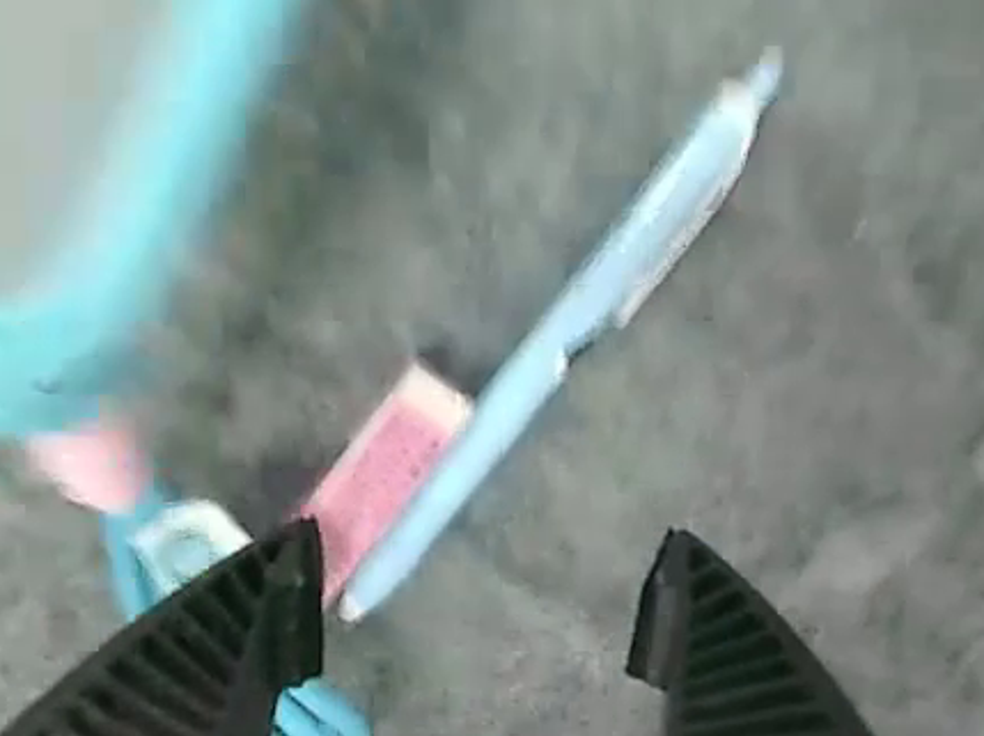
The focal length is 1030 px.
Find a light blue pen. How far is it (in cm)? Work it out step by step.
Pixel: (576, 292)
Edges: (349, 622), (783, 65)
Apparent size = √((783 - 349)² + (622 - 65)²) = 706 px
True size ≈ 14.7 cm
Depth = focal length · true size / apparent size = 1030 · 14.7 / 706 = 21.4 cm
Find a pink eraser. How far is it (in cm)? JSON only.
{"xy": [379, 462], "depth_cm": 20.6}
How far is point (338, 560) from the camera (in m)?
0.210
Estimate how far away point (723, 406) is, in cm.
22.2
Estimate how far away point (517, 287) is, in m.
0.215
